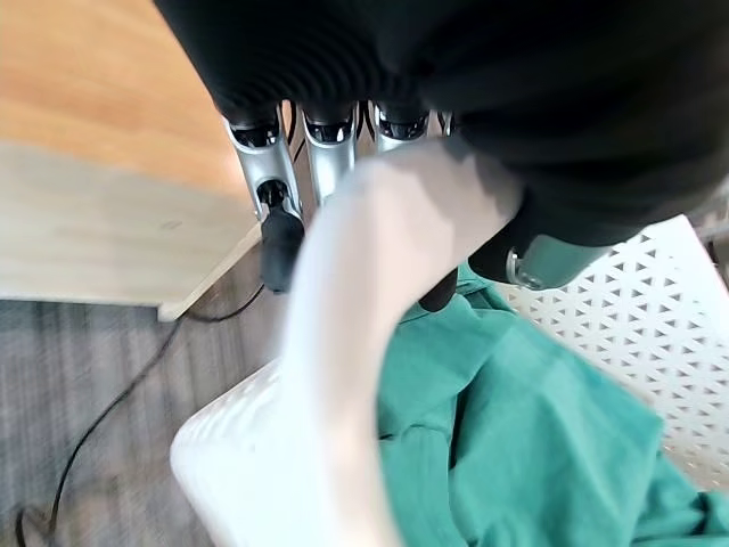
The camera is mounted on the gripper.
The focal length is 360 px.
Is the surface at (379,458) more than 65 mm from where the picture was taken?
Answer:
yes
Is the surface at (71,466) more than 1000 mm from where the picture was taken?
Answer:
no
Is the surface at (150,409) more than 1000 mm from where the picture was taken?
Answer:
no
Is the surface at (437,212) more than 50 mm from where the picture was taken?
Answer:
yes
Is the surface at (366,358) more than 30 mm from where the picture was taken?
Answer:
yes
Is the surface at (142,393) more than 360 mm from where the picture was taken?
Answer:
yes
